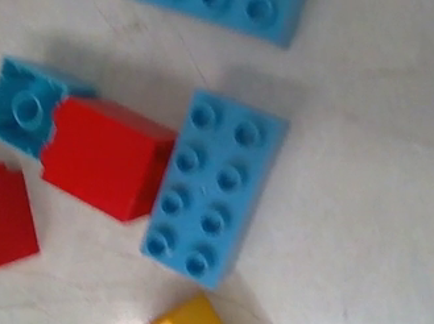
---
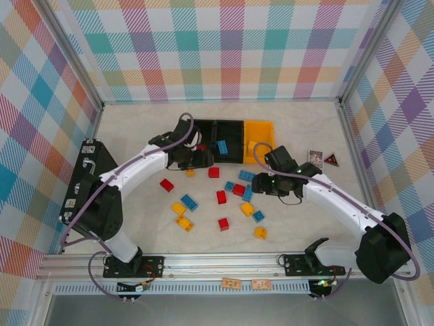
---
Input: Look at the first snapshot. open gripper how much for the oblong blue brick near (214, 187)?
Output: Around 1.3 inches
